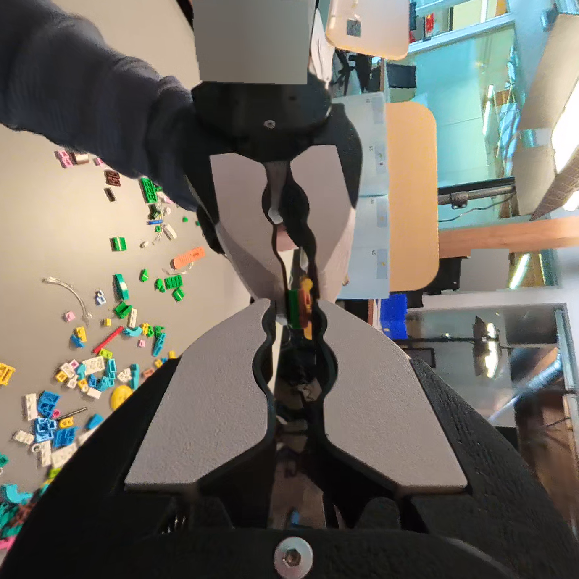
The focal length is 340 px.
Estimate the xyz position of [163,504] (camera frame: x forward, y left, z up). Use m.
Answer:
(0.056, 0.022, -0.038)

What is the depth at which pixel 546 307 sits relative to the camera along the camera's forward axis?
3.65 meters

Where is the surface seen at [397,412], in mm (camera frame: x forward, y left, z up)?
(74, -25, -29)

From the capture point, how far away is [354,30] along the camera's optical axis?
1027 mm

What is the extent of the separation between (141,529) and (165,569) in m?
0.01

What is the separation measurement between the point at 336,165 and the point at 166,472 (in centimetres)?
15.8

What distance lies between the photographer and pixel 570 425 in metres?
3.17

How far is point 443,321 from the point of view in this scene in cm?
400.9

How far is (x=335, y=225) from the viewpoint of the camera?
161 millimetres

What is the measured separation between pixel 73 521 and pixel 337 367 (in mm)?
63

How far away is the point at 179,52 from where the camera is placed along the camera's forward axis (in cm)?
58.2

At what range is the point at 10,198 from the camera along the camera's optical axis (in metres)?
0.33

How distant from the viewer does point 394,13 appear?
3.562ft

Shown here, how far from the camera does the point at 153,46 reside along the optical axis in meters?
0.53

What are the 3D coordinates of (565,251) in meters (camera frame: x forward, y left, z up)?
(3.777, -3.103, 0.389)
